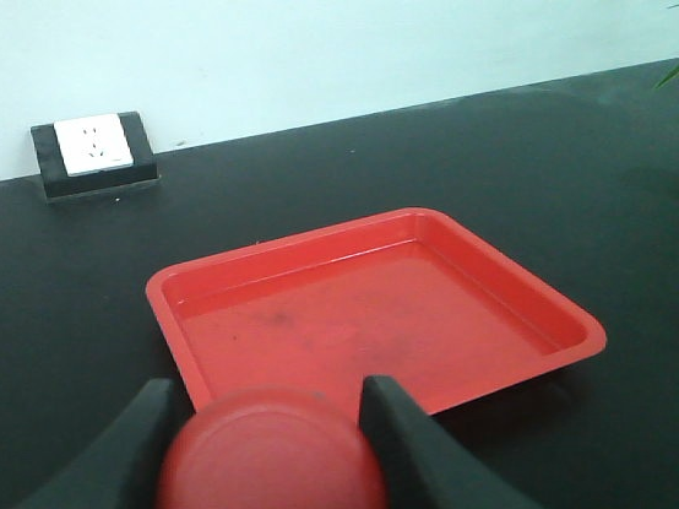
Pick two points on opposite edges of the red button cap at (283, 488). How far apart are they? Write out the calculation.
Physical span ≈ 3.8 cm
Endpoints: (158, 488), (384, 488)
Apparent span = 384 - 158 = 226 px
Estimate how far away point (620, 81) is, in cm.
112.1
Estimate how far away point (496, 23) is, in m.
1.03
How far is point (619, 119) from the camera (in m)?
0.96
